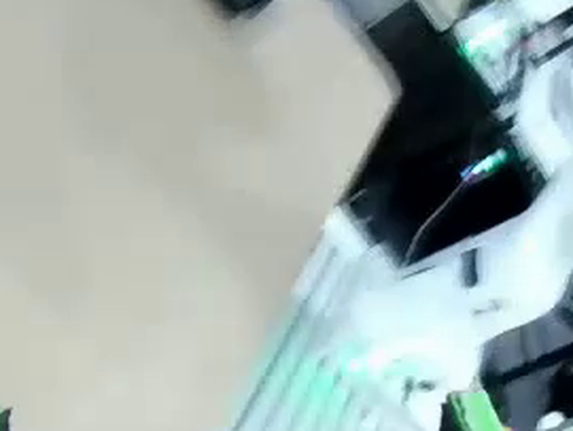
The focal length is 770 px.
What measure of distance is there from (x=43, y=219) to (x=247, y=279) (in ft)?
0.641

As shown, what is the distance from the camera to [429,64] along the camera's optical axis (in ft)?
5.923

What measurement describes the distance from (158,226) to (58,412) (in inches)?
7.13

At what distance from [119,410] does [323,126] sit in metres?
0.452

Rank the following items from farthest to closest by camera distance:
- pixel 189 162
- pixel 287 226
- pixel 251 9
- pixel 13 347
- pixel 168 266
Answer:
1. pixel 251 9
2. pixel 287 226
3. pixel 189 162
4. pixel 168 266
5. pixel 13 347

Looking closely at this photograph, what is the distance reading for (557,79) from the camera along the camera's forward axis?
2.302 meters

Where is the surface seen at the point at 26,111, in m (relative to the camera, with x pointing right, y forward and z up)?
(-0.183, 0.518, 0.073)

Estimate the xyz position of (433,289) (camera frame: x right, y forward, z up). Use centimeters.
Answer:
(18.3, 93.9, -9.2)

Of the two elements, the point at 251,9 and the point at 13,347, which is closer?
the point at 13,347

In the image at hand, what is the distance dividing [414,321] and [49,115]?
0.556 m

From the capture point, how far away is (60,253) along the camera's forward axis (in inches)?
19.36

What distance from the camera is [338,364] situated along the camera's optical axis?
919 millimetres

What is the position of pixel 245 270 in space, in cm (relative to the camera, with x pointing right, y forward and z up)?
(-3.4, 63.2, -4.6)

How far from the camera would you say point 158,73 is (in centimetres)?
65.5

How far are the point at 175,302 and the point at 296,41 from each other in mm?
430

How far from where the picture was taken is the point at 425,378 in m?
0.954

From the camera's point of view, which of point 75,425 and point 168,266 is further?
point 168,266

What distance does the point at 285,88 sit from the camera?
809mm

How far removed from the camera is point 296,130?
0.793m

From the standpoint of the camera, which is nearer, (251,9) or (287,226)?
(287,226)

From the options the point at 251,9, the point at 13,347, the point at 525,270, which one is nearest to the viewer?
the point at 13,347

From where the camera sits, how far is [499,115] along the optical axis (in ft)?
6.181

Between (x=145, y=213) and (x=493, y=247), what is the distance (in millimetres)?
481
